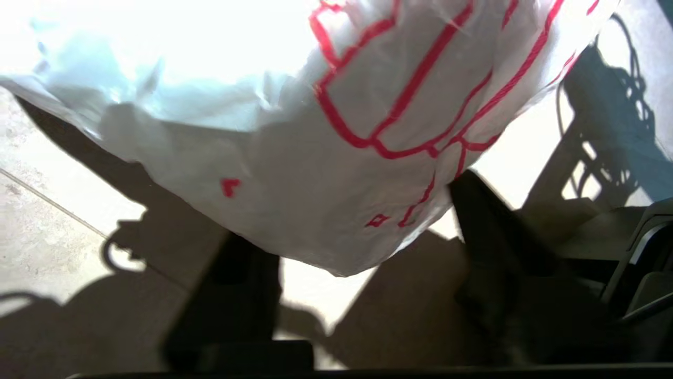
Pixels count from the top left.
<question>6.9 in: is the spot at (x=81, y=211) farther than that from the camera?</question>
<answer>Yep.</answer>
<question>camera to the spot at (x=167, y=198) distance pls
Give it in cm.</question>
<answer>31.2 cm.</answer>
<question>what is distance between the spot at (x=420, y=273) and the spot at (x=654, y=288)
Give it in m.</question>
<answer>0.215 m.</answer>
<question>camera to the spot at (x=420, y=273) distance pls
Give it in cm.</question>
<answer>41.2 cm.</answer>
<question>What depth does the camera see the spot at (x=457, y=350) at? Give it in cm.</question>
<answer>42.7 cm.</answer>
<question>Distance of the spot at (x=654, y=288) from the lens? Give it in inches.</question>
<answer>9.3 in.</answer>
